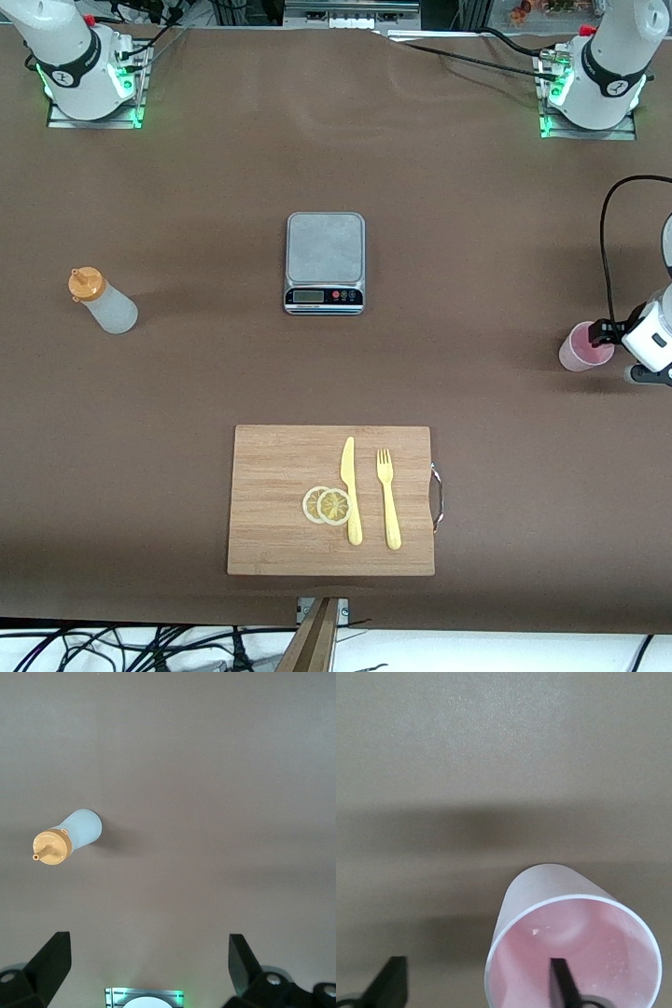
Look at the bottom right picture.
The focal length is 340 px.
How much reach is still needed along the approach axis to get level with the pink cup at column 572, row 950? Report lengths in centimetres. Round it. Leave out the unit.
5
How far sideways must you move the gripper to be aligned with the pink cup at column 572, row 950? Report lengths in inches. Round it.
right: 2
